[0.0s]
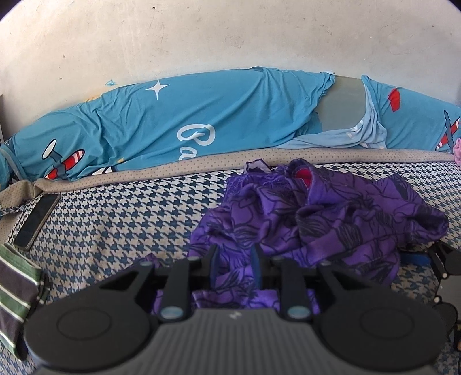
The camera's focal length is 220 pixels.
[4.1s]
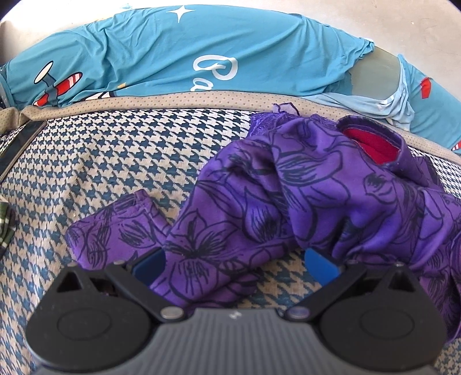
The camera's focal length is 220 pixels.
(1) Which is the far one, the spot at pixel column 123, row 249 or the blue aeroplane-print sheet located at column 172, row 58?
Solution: blue aeroplane-print sheet located at column 172, row 58
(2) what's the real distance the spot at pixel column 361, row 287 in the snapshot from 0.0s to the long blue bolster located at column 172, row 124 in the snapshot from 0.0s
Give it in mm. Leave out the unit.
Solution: 410
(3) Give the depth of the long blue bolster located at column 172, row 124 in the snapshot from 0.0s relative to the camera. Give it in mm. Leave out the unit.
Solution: 393
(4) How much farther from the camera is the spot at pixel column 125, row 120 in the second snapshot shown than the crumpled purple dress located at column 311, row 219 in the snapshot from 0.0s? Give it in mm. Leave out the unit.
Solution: 92
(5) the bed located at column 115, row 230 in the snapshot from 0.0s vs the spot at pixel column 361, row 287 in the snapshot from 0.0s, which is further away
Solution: bed located at column 115, row 230 in the snapshot from 0.0s
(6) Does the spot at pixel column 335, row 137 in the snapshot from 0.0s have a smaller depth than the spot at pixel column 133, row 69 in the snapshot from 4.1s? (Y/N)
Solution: N
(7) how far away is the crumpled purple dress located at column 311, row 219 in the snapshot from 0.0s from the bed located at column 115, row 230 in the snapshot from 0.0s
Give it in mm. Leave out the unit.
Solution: 304
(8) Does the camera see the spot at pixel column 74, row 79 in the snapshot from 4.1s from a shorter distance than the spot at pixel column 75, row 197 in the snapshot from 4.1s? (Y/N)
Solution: N
